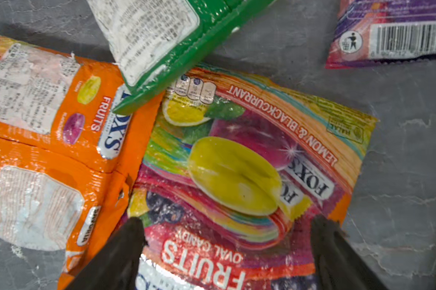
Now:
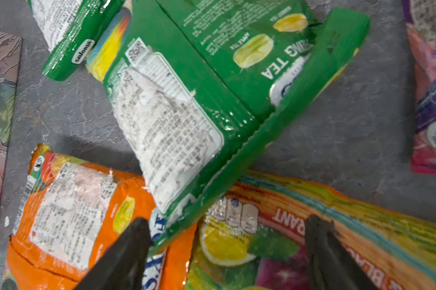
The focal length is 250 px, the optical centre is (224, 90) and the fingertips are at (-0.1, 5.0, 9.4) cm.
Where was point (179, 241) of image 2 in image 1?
[144, 109]
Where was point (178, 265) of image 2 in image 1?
[142, 129]
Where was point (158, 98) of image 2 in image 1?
out of view
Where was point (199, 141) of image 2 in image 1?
[178, 20]
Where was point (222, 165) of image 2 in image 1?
[194, 42]
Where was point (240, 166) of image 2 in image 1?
[208, 44]
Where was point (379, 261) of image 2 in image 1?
[296, 117]
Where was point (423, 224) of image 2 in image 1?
[325, 98]
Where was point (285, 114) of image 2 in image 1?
[250, 8]
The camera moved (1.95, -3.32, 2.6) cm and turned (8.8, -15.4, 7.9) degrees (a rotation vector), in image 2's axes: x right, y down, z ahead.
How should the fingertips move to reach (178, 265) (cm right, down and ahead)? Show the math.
In image 1: (142, 129)
Lens distortion: small
With the camera's turn undone = (142, 129) rotated by (-8.8, 15.4, -7.9) degrees = (219, 173)
Disparity in y = 173 − 265 = -92 px
Pixels from centre = 173 − 90 = 83 px
Depth = (focal length × move down − pixels from centre × move ahead) / disparity = (250 × (-3.32) − 83 × 2.6) / (-92) = (-830 − 215.8) / (-92) = -1045.8 / (-92) = 11.4 cm
Right of the camera ≈ -2.1 cm
Down from the camera ≈ 7.6 cm
From the fingertips = (right, down, depth) − fingertips = (-2.1, 7.6, 11.4) − (-0.1, 5.0, 9.4) = (-2.0, 2.6, 2.0) cm
Is that point where the fingertips would close? no
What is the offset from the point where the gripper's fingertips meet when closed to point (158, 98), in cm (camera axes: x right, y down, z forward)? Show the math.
In image 1: out of view, so can't triangulate
Depth ≈ 12.1 cm
Right of the camera = (x − centre x) × depth / focal length = (158 − 224) × 12.1 / 250 = -3.2 cm
Down from the camera = (y − centre y) × depth / focal length = (98 − 90) × 12.1 / 250 = 0.4 cm
From the fingertips = (right, down, depth) − fingertips = (-3.2, 0.4, 12.1) − (-0.1, 5.0, 9.4) = (-3.1, -4.6, 2.7) cm
Is that point where the fingertips would close? no
